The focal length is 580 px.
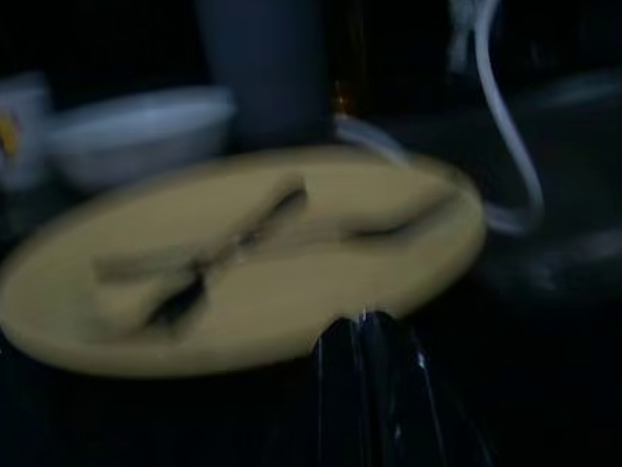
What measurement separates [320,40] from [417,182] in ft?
0.913

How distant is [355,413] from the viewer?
7.9 cm

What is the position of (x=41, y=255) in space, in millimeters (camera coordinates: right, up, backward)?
(-118, -10, -256)

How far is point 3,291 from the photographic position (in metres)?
0.222

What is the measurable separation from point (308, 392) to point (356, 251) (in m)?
0.167

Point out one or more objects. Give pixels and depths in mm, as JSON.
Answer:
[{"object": "plate", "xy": [245, 258], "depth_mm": 259}]

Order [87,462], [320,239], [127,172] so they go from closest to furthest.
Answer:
[87,462] < [320,239] < [127,172]

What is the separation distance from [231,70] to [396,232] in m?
0.325

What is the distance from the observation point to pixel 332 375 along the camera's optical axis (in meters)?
0.087

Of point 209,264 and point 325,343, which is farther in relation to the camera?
point 209,264

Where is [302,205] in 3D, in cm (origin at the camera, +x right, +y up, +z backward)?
(-0.4, 1.6, -32.1)

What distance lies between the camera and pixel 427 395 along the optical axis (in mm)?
81

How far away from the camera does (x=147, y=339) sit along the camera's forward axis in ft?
0.684

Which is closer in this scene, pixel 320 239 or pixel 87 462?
pixel 87 462

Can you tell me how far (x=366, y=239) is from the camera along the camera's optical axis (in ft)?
0.847

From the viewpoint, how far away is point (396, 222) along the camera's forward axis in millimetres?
263

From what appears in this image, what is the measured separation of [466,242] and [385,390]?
136 mm

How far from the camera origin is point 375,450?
2.89 inches
